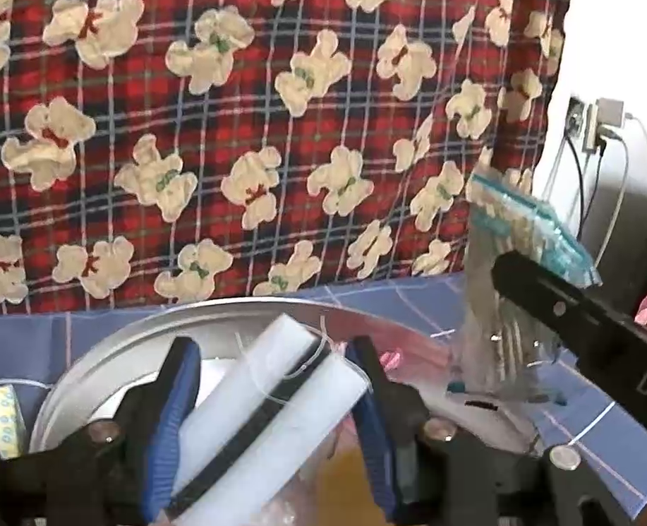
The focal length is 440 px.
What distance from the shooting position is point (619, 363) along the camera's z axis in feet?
0.31

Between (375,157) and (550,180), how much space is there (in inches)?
16.25

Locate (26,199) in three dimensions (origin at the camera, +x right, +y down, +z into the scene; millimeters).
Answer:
(-233, -48, 279)

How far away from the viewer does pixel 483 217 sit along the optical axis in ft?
0.58

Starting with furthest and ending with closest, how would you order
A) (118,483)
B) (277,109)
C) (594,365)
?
(277,109) > (594,365) > (118,483)

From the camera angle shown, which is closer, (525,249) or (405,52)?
(525,249)

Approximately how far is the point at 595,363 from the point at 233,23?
1.102ft

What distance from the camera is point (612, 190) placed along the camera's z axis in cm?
71.9

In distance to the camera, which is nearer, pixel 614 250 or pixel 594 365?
pixel 594 365

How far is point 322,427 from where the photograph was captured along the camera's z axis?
0.10 m

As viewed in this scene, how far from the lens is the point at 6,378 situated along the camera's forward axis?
0.24m

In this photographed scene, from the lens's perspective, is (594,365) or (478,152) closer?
(594,365)

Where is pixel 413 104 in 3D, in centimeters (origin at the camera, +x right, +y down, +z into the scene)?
(9.8, -16.6, 42.9)

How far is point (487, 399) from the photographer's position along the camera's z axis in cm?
20.0

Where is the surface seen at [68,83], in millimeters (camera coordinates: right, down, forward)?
(-185, -132, 256)

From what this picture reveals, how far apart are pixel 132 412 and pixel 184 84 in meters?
0.30

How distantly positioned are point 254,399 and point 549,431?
1.074 feet

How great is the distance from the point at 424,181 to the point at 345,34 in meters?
0.20

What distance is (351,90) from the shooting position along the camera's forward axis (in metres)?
0.40

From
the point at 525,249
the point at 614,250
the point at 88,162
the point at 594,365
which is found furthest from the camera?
the point at 614,250

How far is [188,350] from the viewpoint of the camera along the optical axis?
0.349 ft

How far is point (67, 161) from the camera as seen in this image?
0.935 ft

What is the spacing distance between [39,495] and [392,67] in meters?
0.44
